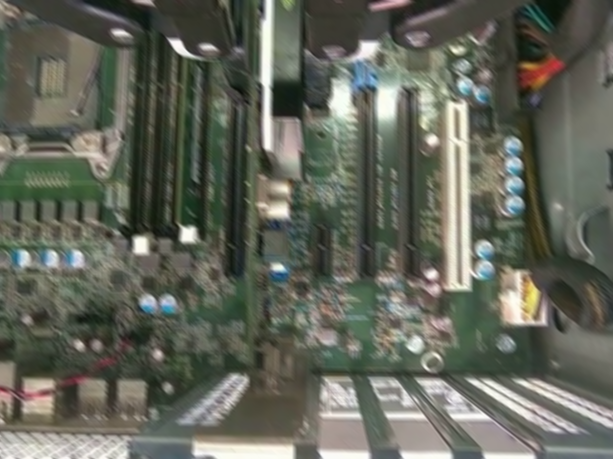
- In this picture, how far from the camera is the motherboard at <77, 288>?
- Roughly 23.8 cm
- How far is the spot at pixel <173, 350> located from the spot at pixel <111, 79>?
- Roughly 13.7 cm
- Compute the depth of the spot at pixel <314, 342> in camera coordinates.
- Roughly 23.2 cm
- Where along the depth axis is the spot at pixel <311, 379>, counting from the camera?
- Roughly 21.3 cm
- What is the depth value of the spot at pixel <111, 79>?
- Roughly 24.8 cm
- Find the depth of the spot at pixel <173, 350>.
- Roughly 23.2 cm
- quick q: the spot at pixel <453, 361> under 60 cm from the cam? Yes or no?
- Yes
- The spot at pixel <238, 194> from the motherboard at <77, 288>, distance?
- Roughly 9.1 cm
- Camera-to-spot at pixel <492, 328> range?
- Roughly 22.9 cm
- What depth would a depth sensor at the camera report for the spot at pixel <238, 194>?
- Roughly 23.8 cm
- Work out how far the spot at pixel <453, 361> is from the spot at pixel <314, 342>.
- Roughly 6.5 cm
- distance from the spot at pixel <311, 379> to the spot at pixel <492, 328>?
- Roughly 8.8 cm
